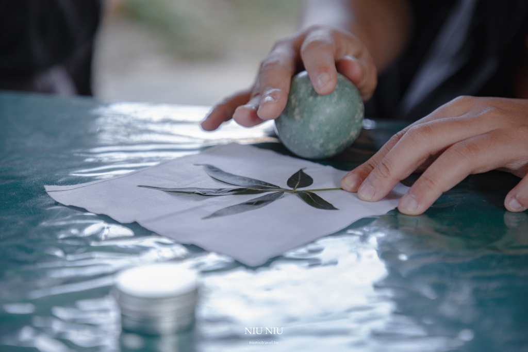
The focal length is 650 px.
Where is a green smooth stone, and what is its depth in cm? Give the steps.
Location: (320, 118)
Endpoints: (279, 137), (361, 99)
Apparent span = sqrt((361 - 279)^2 + (137 - 99)^2) = 90 px
Physical span: about 8.5 cm
Distance from the camera = focal length * physical span / apparent span = 650 * 8.5 / 90 = 61.4 cm
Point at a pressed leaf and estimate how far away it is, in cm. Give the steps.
Location: (207, 191)
Endpoints: (137, 185), (267, 191)
Apparent span = sqrt((267 - 137)^2 + (191 - 185)^2) = 130 px
Physical span: about 10.8 cm
Distance from the camera = focal length * physical span / apparent span = 650 * 10.8 / 130 = 54.0 cm
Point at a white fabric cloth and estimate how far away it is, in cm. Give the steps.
Location: (235, 228)
Endpoints: (48, 194), (394, 206)
Apparent span = sqrt((394 - 48)^2 + (206 - 194)^2) = 346 px
Physical span: about 27.3 cm
Distance from the camera = focal length * physical span / apparent span = 650 * 27.3 / 346 = 51.3 cm
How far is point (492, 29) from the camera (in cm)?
77.4
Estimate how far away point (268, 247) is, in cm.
45.3
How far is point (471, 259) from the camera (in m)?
0.450
